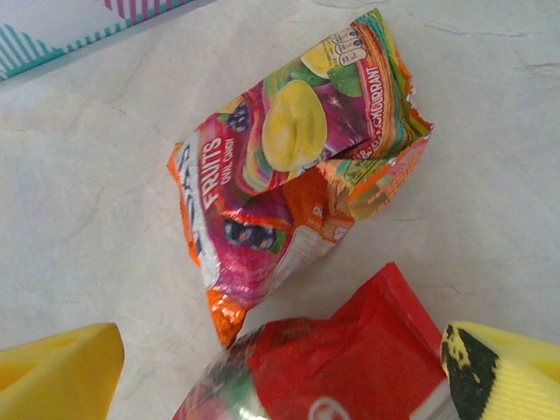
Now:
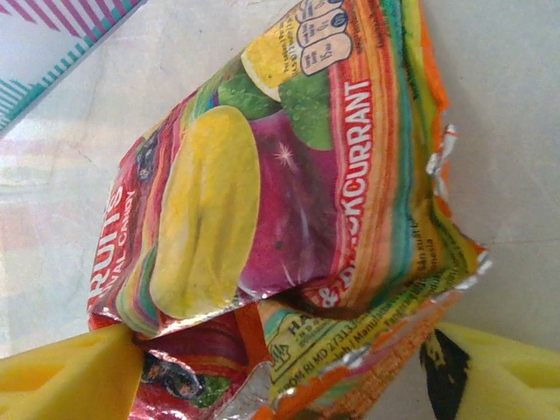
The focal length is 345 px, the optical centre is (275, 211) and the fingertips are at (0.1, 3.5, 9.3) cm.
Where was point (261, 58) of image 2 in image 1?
[313, 60]
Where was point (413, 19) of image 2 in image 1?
[391, 46]
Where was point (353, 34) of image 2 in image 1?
[366, 48]
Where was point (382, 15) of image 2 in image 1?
[379, 41]
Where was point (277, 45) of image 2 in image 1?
[323, 53]
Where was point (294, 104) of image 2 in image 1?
[338, 79]
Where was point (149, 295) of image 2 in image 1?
[267, 163]
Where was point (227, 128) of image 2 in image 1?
[300, 89]
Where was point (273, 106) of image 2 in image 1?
[324, 81]
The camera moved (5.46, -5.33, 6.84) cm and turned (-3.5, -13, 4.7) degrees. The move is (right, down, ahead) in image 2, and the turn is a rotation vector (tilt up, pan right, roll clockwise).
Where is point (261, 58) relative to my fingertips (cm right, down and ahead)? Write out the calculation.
Same point in image 1: (313, 60)
Lens distortion: small
With the camera's turn undone = (313, 60) rotated by (3.5, 13, -4.7) degrees = (383, 20)
Shift in x = 383 - 261 = 122 px
Pixels from centre = 383 - 275 = 108 px
Depth = (focal length × move right - pixels from centre × move ahead) / shift = (345 × 5.46 - 108 × 6.84) / 122 = (1883.7 - 738.72) / 122 = 1144.98 / 122 = 9.4 cm
Right of the camera = (x - centre x) × depth / focal length = (261 - 275) × 9.4 / 345 = -0.4 cm
Down from the camera = (y - centre y) × depth / focal length = (58 - 211) × 9.4 / 345 = -4.2 cm
Offset = (right, down, depth) - fingertips = (-0.4, -4.2, 9.4) - (0.1, 3.5, 9.3) = (-0.5, -7.7, 0.1) cm
Between the fingers? no
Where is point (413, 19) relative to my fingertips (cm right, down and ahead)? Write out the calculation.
Same point in image 1: (391, 46)
Lens distortion: small
With the camera's turn undone = (391, 46) rotated by (3.5, 13, -4.7) degrees = (475, -15)
Shift in x = 475 - 413 = 62 px
Pixels from centre = 475 - 275 = 200 px
Depth = (focal length × move right - pixels from centre × move ahead) / shift = (345 × 5.46 - 200 × 6.84) / 62 = (1883.7 - 1368) / 62 = 515.7 / 62 = 8.3 cm
Right of the camera = (x - centre x) × depth / focal length = (413 - 275) × 8.3 / 345 = 3.3 cm
Down from the camera = (y - centre y) × depth / focal length = (19 - 211) × 8.3 / 345 = -4.6 cm
Offset = (right, down, depth) - fingertips = (3.3, -4.6, 8.3) - (0.1, 3.5, 9.3) = (3.2, -8.1, -1.0) cm
Between the fingers? no
